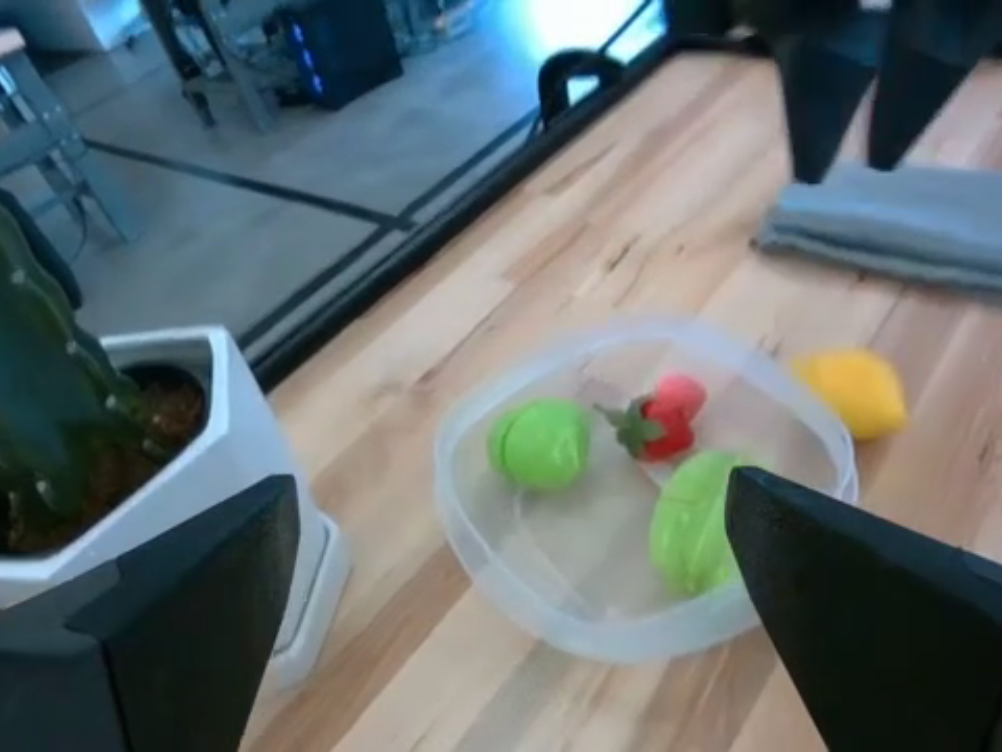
(1) What would you say the width of the green ball near (x=539, y=443) is? Round it.
Solution: About 2in
(2) Kindly provide the distance between the green ball near (x=539, y=443) and the red strawberry near (x=666, y=414). Round it.
Solution: About 3in
